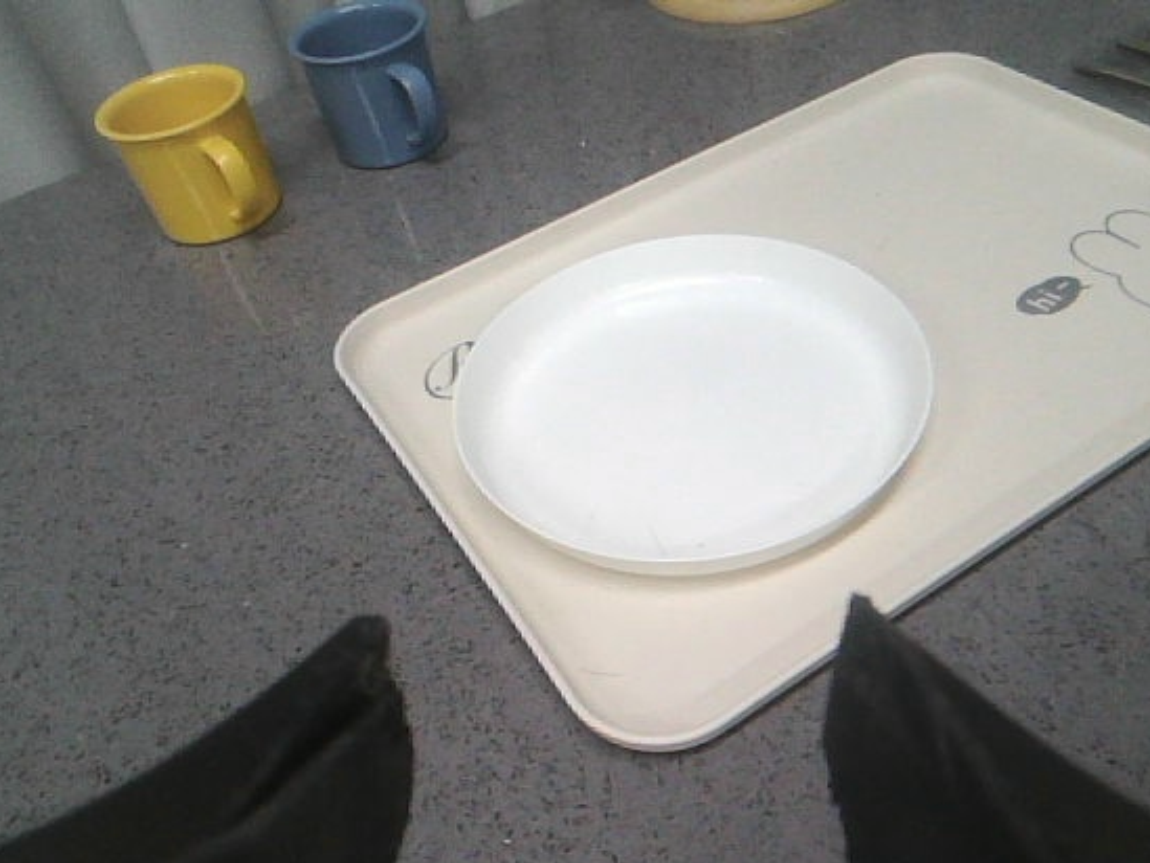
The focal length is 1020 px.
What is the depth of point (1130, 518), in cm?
34.6
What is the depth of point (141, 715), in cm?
34.7
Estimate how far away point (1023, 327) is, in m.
0.415
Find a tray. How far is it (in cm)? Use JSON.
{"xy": [1092, 271], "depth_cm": 43.3}
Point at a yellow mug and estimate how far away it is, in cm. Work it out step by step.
Location: (179, 124)
Endpoints: (160, 72), (214, 241)
Size in the image = √((214 − 160)² + (241 − 72)²) = 177 px
True size ≈ 9.3 cm
Distance = focal length × true size ÷ size in the image = 1020 × 9.3 ÷ 177 = 53.6 cm
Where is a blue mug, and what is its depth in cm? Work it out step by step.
Location: (361, 53)
Endpoints: (315, 94), (433, 73)
Size in the image = √((433 − 315)² + (94 − 73)²) = 120 px
True size ≈ 6.7 cm
Distance = focal length × true size ÷ size in the image = 1020 × 6.7 ÷ 120 = 57.0 cm
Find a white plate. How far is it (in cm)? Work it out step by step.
Location: (688, 407)
Endpoints: (455, 404), (929, 404)
Size in the image = 929 − 455 = 474 px
True size ≈ 17.9 cm
Distance = focal length × true size ÷ size in the image = 1020 × 17.9 ÷ 474 = 38.5 cm
